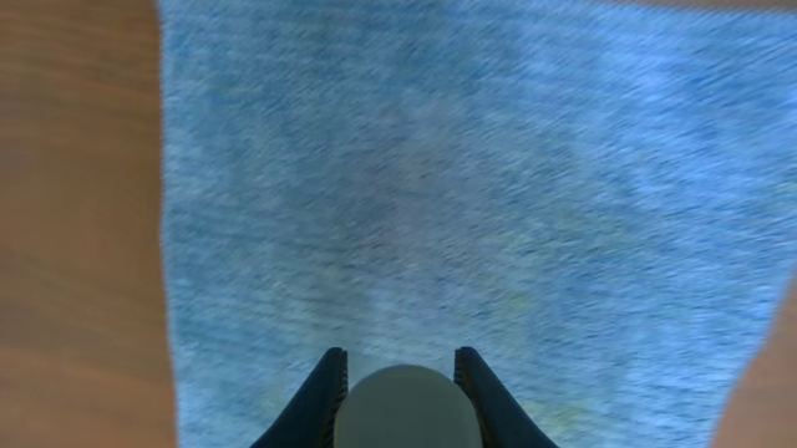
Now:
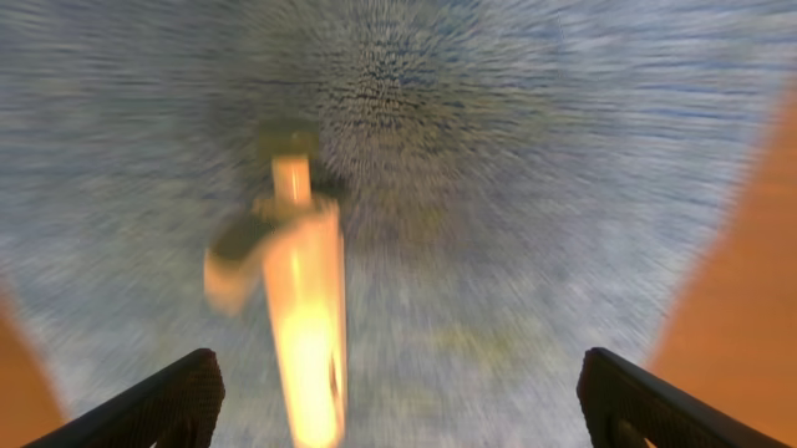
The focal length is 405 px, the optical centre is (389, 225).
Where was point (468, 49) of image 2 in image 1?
[559, 185]
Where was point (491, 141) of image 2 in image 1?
[570, 250]
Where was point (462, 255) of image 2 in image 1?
[538, 335]
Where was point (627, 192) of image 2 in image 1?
[677, 299]
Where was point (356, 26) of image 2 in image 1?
[481, 163]
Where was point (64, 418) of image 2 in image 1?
[181, 433]
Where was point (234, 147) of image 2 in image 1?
[376, 234]
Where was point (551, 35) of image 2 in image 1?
[622, 181]
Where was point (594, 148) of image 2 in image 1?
[651, 263]
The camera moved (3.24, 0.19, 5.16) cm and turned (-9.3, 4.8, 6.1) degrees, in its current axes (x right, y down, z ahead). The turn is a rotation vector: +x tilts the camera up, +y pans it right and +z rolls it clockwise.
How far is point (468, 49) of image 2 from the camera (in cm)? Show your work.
In image 1: (559, 185)
Lens distortion: small
With the camera's turn undone = (559, 185) rotated by (9.3, -4.8, -6.1) degrees = (517, 103)
Disparity in y = 103 - 49 = 54 px
Pixels from centre = 103 - 225 = -122 px
Depth = (focal length · move down - pixels from centre · move ahead) / disparity = (405 · 0.19 - (-122) · 5.16) / 54 = (76.95 - (-629.52)) / 54 = 706.47 / 54 = 13.1 cm
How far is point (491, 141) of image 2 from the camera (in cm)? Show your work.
In image 1: (570, 250)
Lens distortion: small
With the camera's turn undone = (570, 250) rotated by (9.3, -4.8, -6.1) degrees = (530, 167)
Disparity in x = 530 - 491 = 39 px
Pixels from centre = 530 - 389 = 141 px
Depth = (focal length · move right - pixels from centre · move ahead) / disparity = (405 · 3.24 - 141 · 5.16) / 39 = (1312.2 - 727.56) / 39 = 584.64 / 39 = 15.0 cm
